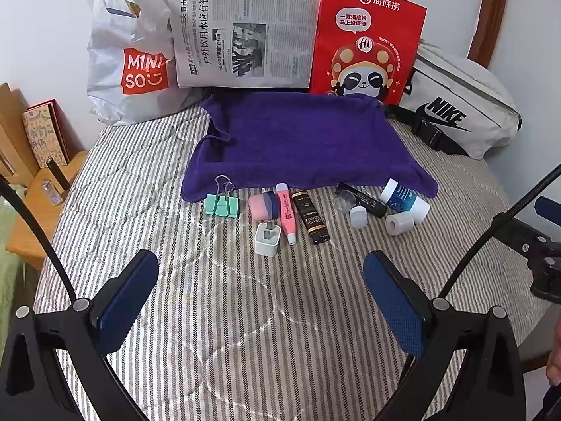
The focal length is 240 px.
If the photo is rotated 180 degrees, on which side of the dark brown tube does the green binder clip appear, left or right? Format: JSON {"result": "right"}
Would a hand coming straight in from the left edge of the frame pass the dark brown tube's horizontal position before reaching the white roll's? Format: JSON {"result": "yes"}
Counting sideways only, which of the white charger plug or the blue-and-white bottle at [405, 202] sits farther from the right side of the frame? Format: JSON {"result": "the white charger plug"}
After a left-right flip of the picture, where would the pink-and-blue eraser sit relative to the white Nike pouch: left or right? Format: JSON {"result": "right"}
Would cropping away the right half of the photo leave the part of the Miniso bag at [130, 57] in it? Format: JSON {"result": "yes"}
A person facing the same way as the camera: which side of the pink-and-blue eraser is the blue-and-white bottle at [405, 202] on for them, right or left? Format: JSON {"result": "right"}
